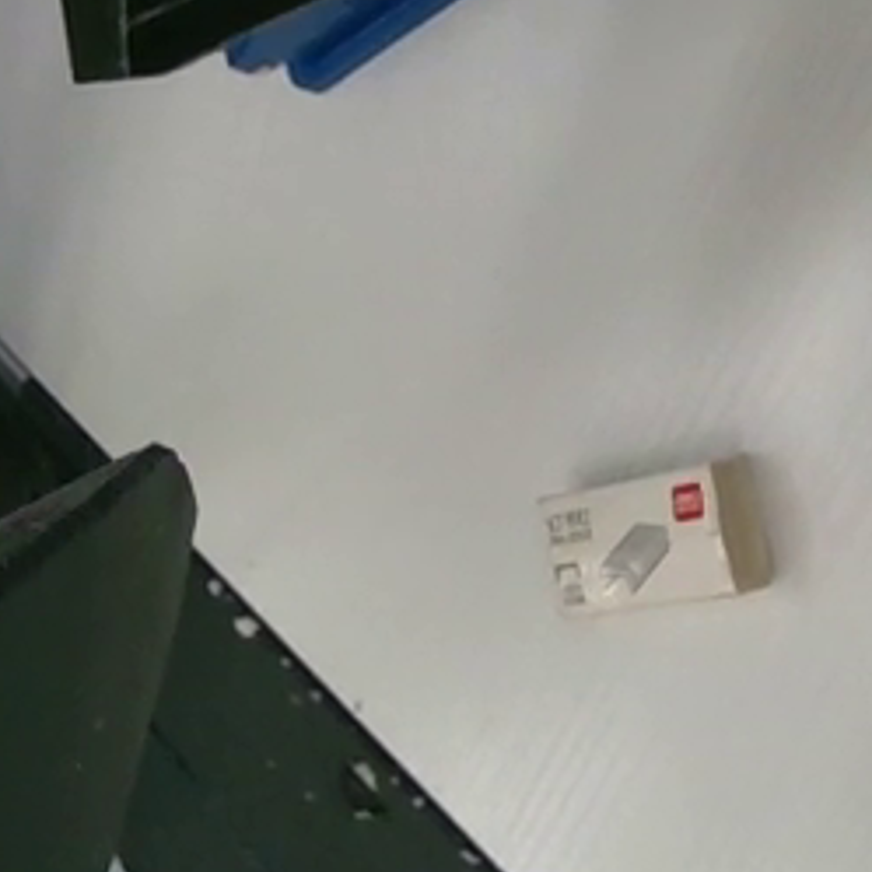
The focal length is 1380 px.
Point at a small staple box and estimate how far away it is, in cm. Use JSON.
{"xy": [656, 541], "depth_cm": 31.8}
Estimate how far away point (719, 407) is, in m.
0.326
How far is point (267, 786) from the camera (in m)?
0.425
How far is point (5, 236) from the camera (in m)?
0.513
